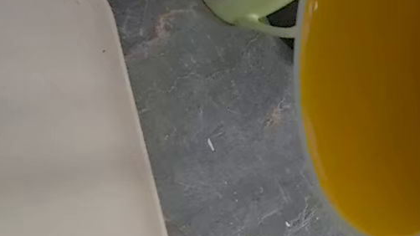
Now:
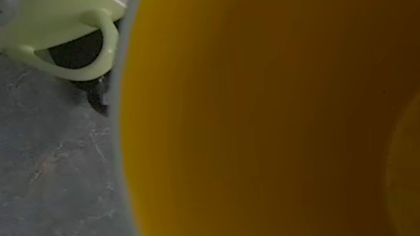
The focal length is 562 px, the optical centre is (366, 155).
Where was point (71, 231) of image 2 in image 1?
[298, 170]
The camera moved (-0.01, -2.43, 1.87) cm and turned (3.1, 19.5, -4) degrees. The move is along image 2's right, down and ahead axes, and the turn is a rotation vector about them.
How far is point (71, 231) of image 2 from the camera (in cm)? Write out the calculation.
Match in image 1: (298, 170)
Lens distortion: small, but non-square pixels can throw off triangulation
Depth by eye ≈ 40.5 cm
